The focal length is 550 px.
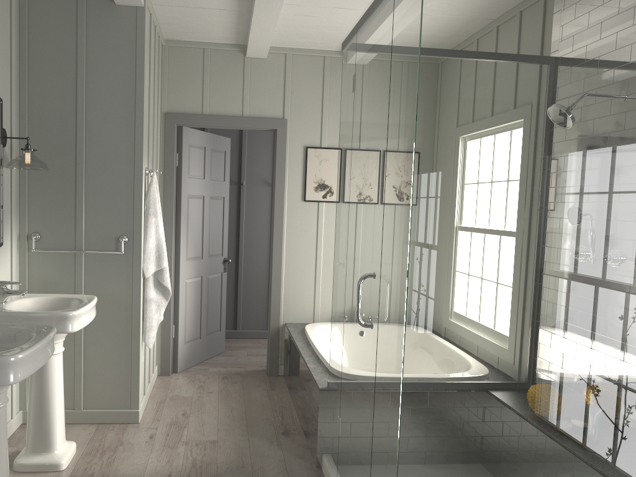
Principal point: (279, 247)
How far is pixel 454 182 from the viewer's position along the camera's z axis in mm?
1827

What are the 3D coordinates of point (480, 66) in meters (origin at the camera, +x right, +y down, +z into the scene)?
(0.66, -0.59, 1.81)

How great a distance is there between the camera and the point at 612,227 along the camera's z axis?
1.90 m

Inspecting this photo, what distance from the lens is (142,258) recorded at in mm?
3594

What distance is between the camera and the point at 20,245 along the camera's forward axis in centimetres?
347

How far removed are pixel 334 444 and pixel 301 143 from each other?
2594mm

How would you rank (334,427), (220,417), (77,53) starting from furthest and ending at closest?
(220,417), (77,53), (334,427)

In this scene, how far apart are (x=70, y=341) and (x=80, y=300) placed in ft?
1.77

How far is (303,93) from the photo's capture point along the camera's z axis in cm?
460

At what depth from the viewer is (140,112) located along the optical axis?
11.4ft

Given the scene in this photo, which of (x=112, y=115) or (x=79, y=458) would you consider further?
(x=112, y=115)

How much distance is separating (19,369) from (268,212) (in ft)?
13.5

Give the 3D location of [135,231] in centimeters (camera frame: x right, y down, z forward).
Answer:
(-93, -10, 354)

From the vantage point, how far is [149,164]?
150 inches

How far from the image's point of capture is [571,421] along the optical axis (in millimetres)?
1941

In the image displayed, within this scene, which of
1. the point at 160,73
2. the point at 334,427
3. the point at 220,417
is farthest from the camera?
the point at 160,73

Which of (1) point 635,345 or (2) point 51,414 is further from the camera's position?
(2) point 51,414

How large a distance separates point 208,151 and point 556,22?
3497 mm

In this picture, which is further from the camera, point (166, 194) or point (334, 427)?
point (166, 194)

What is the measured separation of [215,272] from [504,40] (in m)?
3.77

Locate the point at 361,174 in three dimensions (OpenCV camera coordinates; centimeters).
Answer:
(37, -33, 248)

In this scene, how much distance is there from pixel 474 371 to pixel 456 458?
31 cm

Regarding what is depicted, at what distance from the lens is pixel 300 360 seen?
3.80m
